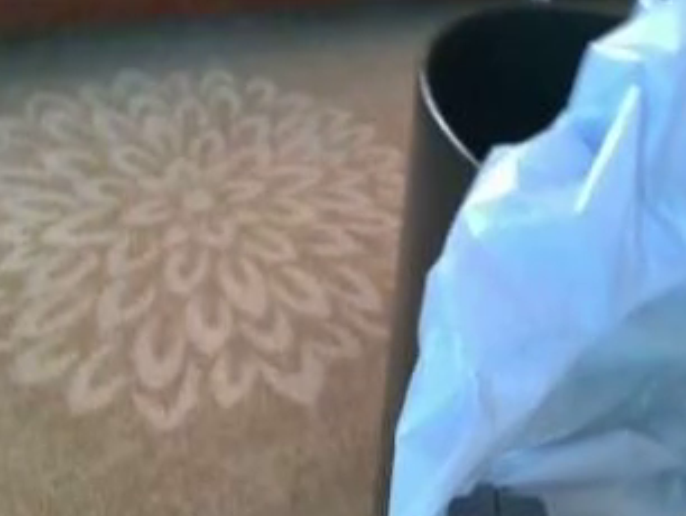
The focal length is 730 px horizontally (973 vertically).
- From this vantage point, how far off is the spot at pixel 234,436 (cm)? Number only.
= 53.1
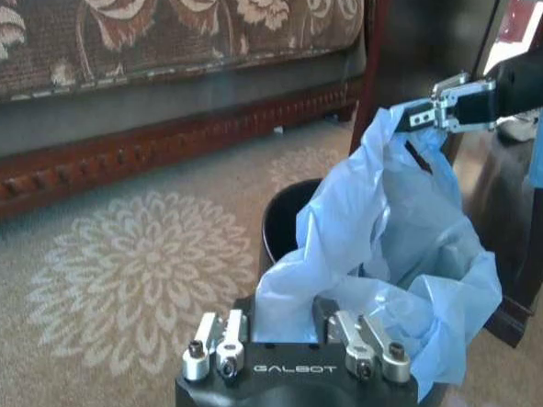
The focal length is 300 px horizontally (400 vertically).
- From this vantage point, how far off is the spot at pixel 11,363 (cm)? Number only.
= 45.6
